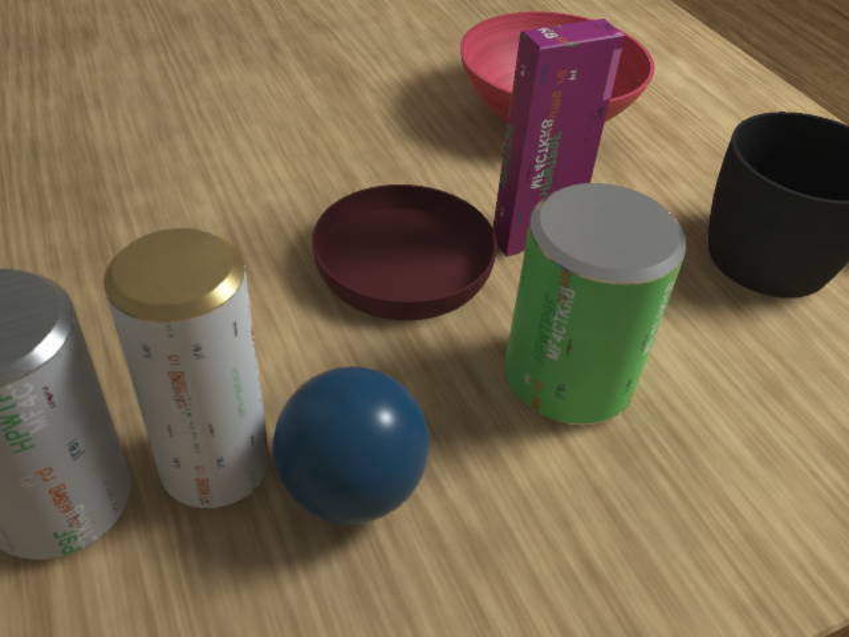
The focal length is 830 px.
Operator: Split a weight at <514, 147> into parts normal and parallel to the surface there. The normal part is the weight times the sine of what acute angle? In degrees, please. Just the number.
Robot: 0
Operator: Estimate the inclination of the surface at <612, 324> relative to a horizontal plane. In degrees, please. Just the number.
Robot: 90
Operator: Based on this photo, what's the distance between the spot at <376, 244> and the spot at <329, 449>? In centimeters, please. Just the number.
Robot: 22
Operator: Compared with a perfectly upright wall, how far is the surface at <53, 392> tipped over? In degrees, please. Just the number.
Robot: 0
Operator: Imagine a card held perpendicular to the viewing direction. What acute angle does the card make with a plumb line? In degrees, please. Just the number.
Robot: 45
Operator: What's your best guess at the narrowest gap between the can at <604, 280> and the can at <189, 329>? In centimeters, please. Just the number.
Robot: 13
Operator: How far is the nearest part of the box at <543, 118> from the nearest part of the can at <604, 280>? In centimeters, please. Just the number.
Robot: 7
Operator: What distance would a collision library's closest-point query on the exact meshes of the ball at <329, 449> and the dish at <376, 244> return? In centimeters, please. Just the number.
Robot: 8
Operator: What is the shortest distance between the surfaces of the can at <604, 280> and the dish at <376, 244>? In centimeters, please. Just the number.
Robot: 4
